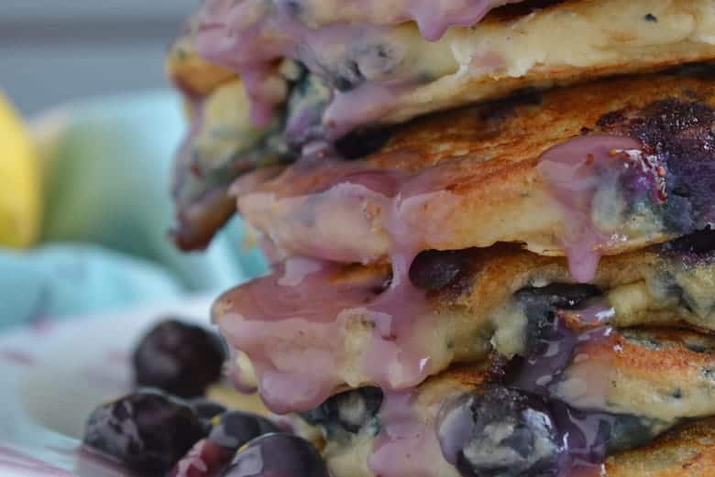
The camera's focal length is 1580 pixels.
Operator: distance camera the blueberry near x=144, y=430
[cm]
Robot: 17.8 centimeters.
